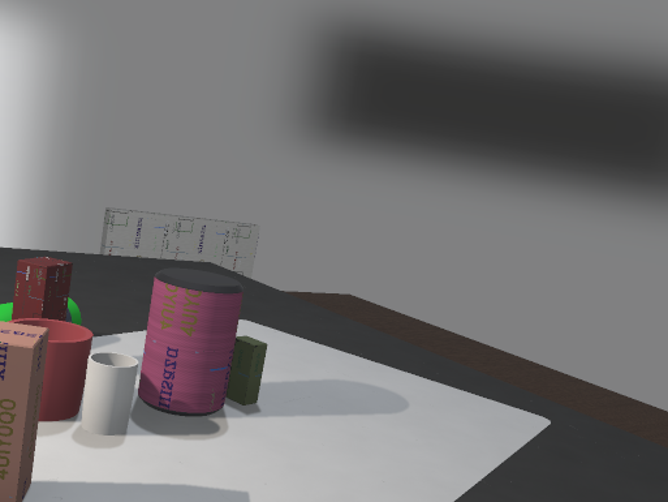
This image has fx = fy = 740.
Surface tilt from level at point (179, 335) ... 90 deg
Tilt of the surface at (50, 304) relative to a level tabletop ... 90 deg
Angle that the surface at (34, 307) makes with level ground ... 90 deg
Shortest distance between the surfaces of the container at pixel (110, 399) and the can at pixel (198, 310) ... 39 millimeters
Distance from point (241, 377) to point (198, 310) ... 98 millimeters
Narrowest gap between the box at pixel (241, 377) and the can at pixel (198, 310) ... 11 millimeters
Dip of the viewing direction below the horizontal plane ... 6 deg
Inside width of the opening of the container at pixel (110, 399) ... 33 millimeters
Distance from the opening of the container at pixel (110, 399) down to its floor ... 50 millimeters
